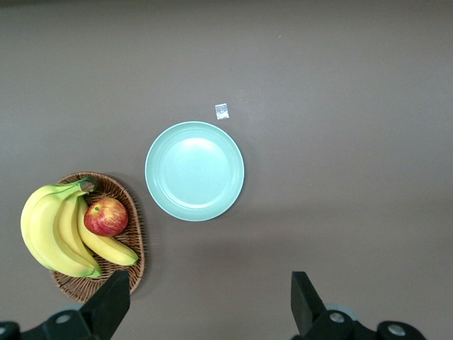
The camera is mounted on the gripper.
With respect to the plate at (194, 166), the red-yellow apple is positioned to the left in the frame.
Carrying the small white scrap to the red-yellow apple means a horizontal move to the left in the frame.
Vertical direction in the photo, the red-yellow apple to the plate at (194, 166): up.
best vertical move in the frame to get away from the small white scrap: down
